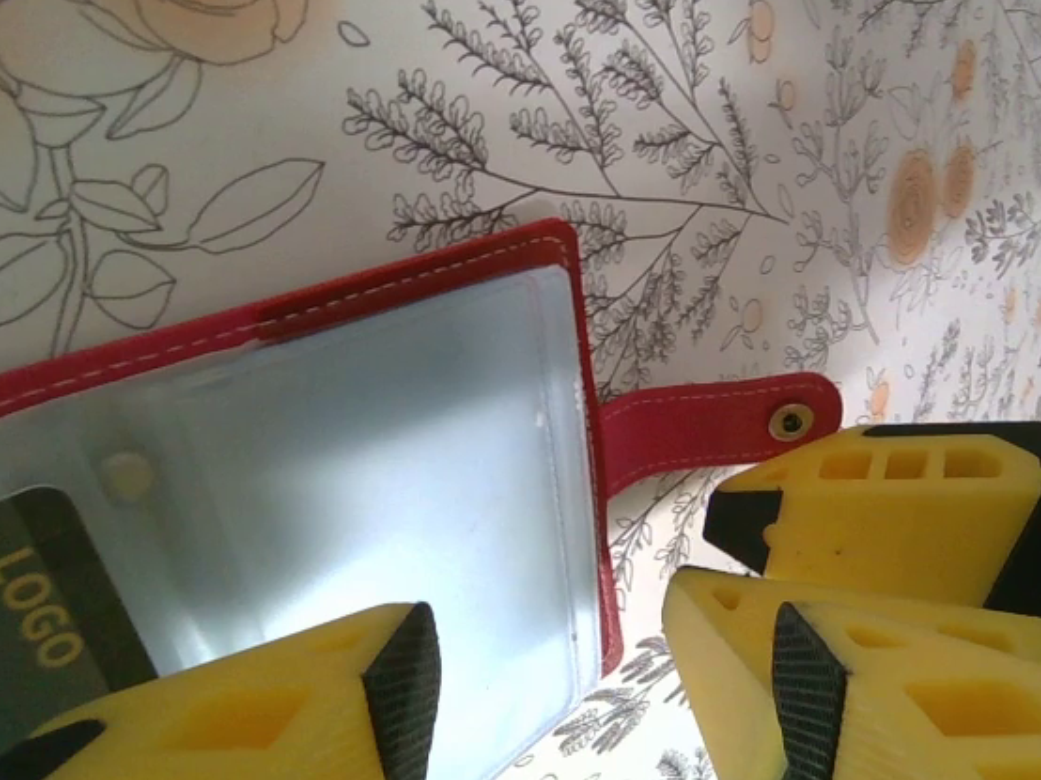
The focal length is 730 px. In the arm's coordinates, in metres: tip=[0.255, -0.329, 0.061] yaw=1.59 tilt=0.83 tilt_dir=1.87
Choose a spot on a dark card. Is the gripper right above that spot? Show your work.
Dark card: pixel (32, 611)
Where the gripper would land: (432, 540)
Offset right in the image ≈ -0.053 m
Offset up in the image ≈ 0.011 m (as if seen from straight overhead; perspective puts the point's pixel below the landing spot)
Image right, in the arm's axes = (cos(yaw), sin(yaw)) = (cos(1.59), sin(1.59)) = (-0.019, 1.000)
Image up, in the arm's axes = (-sin(yaw), cos(yaw)) = (-1.000, -0.019)
Move = offset right × image right + offset up × image up = -0.053 × (-0.019, 1.000) + 0.011 × (-1.000, -0.019) = (-0.010, -0.053) m
Target = tip + move = (0.255, -0.329) + (-0.010, -0.053) = (0.245, -0.382) m
Length of the move = √((-0.010)² + (-0.053)²) = 0.054 m
Lined up (within 0.02 m)? 0.054 ≥ 0.02, so no
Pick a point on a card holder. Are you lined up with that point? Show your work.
Card holder: pixel (363, 463)
Where the gripper would land: (432, 540)
Offset right in the image ≈ -0.011 m
Offset up in the image ≈ 0.017 m
Image right, in the arm's axes = (cos(yaw), sin(yaw)) = (cos(1.59), sin(1.59)) = (-0.019, 1.000)
Image up, in the arm's axes = (-sin(yaw), cos(yaw)) = (-1.000, -0.019)
Move = offset right × image right + offset up × image up = -0.011 × (-0.019, 1.000) + 0.017 × (-1.000, -0.019) = (-0.017, -0.011) m
Target = tip + move = (0.255, -0.329) + (-0.017, -0.011) = (0.238, -0.340) m
Length of the move = √((-0.017)² + (-0.011)²) = 0.02025 m
Lined up (within 0.02 m)? 0.02025 ≥ 0.02, so no
